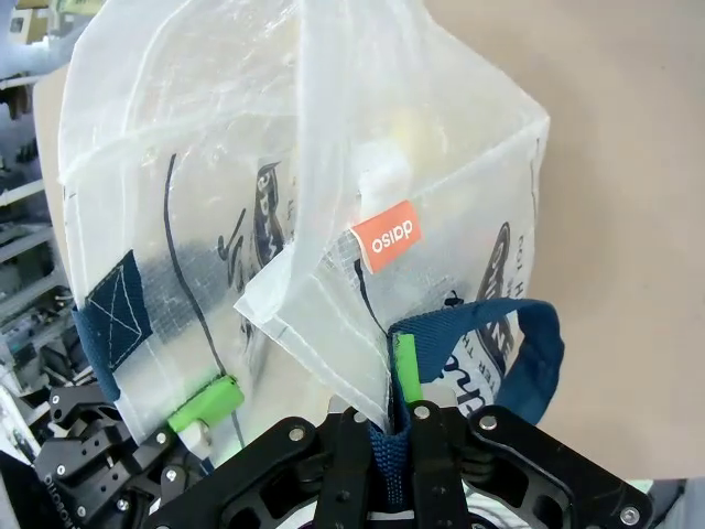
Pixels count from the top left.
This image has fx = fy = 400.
the spot at pixel (x=586, y=431) z-depth: 39 centimeters
measured distance the spot at pixel (x=672, y=454) to the spot at pixel (x=670, y=110): 41 centimeters
the spot at pixel (x=564, y=186) to the spot at pixel (x=644, y=391) straight line: 25 centimeters
the spot at pixel (x=670, y=110)/the spot at pixel (x=672, y=454) closer to camera: The spot at pixel (x=670, y=110)
the spot at pixel (x=564, y=186) z-depth: 32 centimeters
